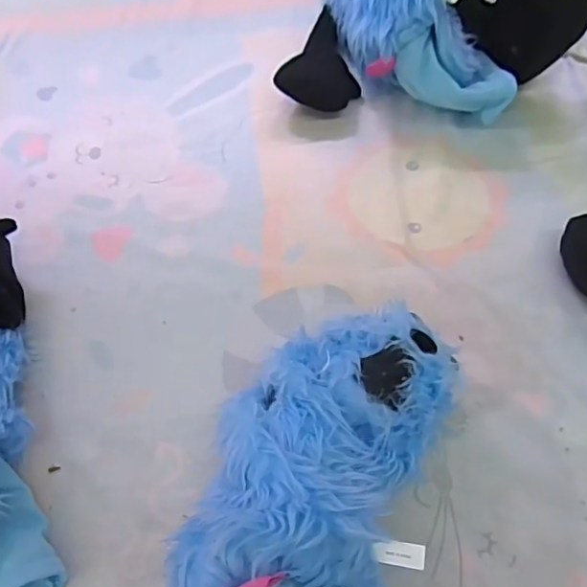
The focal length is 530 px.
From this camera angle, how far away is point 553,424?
1.114 feet

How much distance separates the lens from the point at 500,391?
0.351m

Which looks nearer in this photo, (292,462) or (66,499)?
(292,462)

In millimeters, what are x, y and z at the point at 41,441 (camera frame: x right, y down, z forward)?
(-164, 97, 318)

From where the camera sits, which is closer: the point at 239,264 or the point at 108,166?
the point at 239,264

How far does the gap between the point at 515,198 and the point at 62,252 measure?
1.149ft

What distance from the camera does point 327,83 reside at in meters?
0.497

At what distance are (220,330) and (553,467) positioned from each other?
0.226m

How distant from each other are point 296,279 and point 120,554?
0.224 meters

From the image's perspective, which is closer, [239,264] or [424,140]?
[239,264]

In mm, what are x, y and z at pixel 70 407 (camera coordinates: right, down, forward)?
(-149, 77, 331)

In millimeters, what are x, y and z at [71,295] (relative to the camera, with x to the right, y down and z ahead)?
(-166, 5, 386)

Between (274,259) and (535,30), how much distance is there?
0.250 m

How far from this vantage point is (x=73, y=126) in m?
0.501

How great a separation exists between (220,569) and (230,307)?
0.204m

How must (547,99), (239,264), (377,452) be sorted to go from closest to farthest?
(377,452) < (239,264) < (547,99)

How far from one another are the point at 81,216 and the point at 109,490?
23.3cm

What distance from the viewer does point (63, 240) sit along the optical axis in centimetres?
41.8

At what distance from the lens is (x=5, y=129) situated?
498 millimetres

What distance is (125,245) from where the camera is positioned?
0.417 m

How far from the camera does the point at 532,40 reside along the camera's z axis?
46.0 cm

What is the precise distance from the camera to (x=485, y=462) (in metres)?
0.323

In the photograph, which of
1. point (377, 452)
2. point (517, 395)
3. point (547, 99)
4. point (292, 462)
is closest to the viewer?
point (292, 462)
